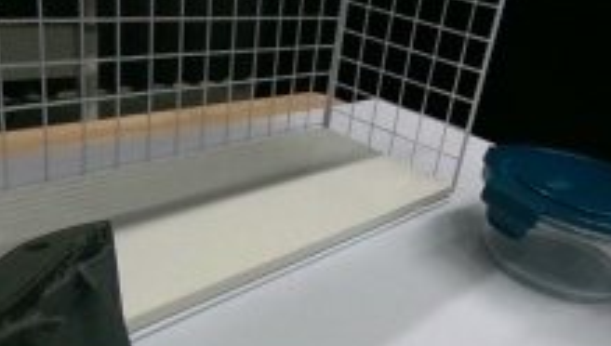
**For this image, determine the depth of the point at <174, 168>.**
47.2 cm

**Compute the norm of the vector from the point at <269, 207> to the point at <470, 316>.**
15.9 cm

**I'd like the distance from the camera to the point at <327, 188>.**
48.4 cm

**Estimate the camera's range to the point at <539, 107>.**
85.2 cm

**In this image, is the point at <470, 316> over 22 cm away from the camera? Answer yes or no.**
Yes

